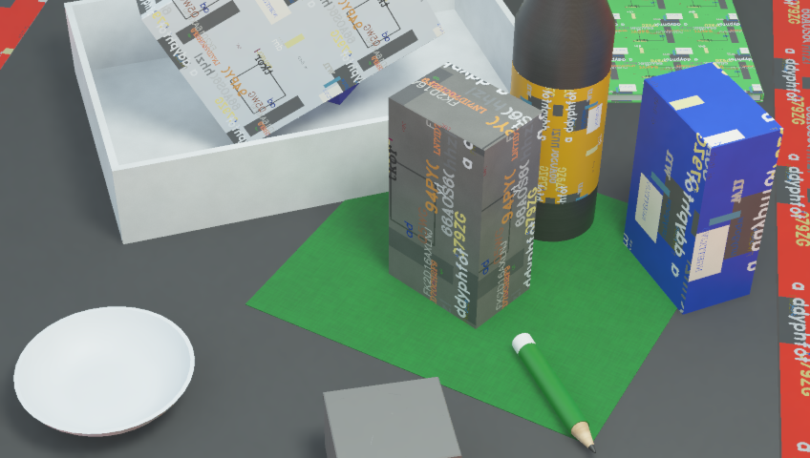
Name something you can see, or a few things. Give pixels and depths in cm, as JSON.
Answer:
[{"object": "box", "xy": [700, 185], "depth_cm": 108.6}, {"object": "marker", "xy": [553, 389], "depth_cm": 108.1}]

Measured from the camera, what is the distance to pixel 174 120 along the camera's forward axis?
135.0 centimetres

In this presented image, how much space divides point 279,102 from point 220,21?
98 millimetres

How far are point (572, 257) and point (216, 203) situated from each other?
292mm

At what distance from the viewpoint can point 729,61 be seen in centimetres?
141.6

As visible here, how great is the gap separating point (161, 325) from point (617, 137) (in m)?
0.457

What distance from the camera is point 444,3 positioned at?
148.8 centimetres

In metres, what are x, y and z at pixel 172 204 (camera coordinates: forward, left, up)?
(1.214, 0.187, 0.020)

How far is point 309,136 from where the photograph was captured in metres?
1.215

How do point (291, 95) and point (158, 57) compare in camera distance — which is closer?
point (291, 95)

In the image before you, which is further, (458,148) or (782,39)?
(782,39)

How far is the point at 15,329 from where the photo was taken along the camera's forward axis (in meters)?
1.147

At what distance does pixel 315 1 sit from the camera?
4.043 ft

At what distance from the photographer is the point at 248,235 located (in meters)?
1.234

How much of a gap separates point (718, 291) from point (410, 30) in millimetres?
340

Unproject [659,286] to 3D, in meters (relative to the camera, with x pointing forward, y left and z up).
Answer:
(1.188, -0.200, -0.045)

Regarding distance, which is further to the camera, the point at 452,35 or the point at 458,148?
the point at 452,35

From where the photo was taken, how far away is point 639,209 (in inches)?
46.65
